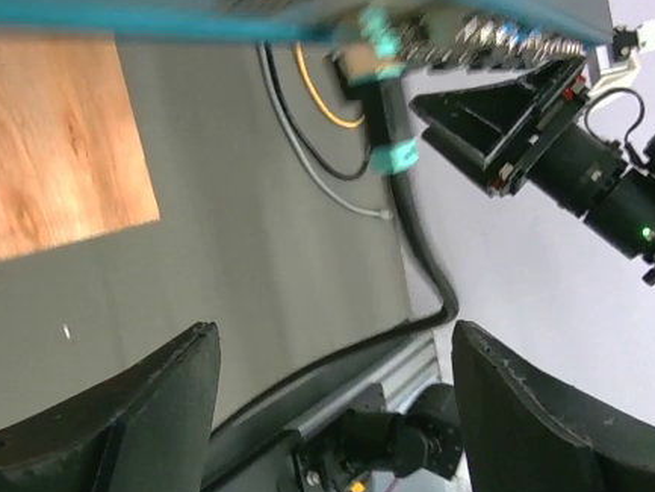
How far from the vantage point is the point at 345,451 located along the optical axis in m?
0.615

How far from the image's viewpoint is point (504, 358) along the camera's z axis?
11.2 cm

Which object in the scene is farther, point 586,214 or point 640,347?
point 640,347

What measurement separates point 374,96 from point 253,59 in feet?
1.637

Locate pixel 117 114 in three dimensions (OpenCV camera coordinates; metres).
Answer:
(-0.150, -0.094, 0.423)

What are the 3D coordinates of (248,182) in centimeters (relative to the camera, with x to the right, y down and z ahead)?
(-7.5, -6.1, 56.8)

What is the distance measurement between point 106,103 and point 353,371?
0.429 meters

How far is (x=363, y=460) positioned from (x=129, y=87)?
16.55 inches

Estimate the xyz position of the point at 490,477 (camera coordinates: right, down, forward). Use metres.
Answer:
(0.030, 0.043, 0.109)

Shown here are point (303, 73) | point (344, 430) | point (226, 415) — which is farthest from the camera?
point (303, 73)

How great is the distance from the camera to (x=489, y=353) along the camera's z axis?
0.116m

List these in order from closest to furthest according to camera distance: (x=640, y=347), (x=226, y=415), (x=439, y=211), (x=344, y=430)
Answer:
(x=226, y=415)
(x=344, y=430)
(x=640, y=347)
(x=439, y=211)

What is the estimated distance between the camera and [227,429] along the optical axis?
19.96 inches

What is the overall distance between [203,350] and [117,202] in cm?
31.2

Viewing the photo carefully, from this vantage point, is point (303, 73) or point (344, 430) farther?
point (303, 73)

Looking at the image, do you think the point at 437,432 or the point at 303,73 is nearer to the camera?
the point at 437,432

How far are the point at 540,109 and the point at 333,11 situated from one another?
0.338 meters

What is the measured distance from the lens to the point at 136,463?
89 millimetres

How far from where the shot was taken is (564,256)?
2.672 ft

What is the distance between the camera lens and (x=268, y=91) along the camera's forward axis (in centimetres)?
61.6

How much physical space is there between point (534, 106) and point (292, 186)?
0.286 metres

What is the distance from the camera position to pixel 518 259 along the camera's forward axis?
0.846m

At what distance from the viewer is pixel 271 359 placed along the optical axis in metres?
0.567
